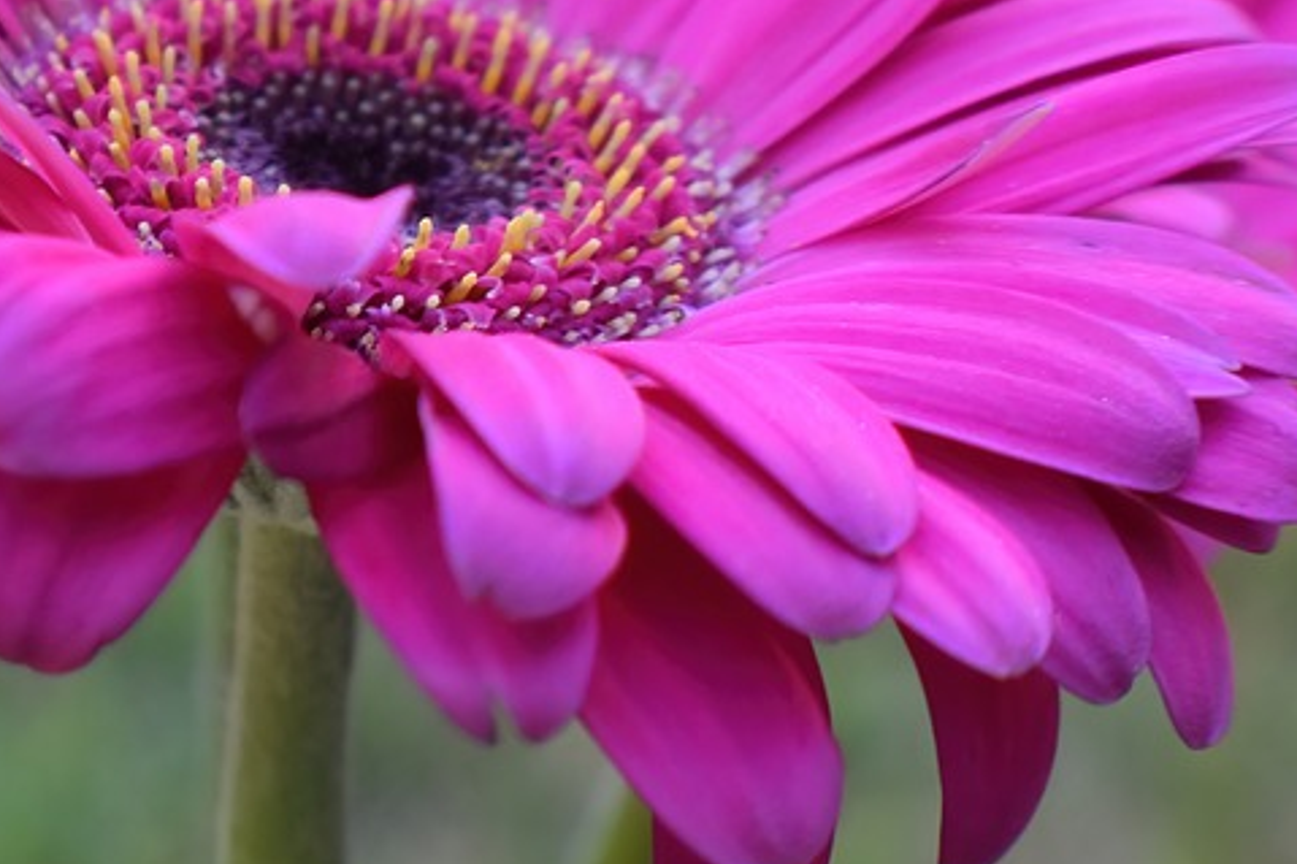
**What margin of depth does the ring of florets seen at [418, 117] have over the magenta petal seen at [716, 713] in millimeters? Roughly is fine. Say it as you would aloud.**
Eighty-one millimetres.

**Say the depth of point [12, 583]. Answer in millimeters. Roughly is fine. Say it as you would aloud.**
Two hundred seven millimetres.

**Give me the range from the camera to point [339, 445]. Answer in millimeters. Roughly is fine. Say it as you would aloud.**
Two hundred eight millimetres.

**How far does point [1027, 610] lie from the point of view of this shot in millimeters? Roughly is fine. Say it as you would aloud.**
Two hundred three millimetres.

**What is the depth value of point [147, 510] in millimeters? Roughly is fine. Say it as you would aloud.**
Two hundred nine millimetres.

